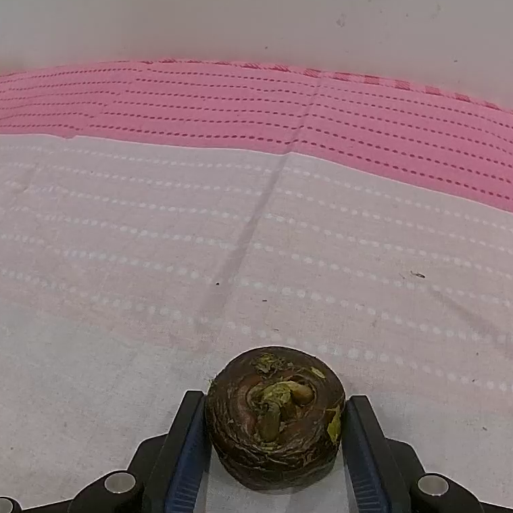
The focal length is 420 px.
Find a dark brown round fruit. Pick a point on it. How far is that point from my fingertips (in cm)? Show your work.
Where the fingertips would meet: pixel (277, 412), depth ≈ 12.9 cm
Dark brown round fruit: pixel (274, 407), depth ≈ 10.6 cm
Ahead = object depth − fingertip depth = 10.6 − 12.9 = -2.3 cm
Right of the fingertips ≈ -0.1 cm
Down from the fingertips ≈ -0.8 cm
Distance = √(ahead² + right² + down²) = √((-2.3)² + (-0.1)² + (-0.8)²) = 2.4 cm
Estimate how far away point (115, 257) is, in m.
0.17
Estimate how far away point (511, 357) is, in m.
0.14
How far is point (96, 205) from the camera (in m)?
0.20
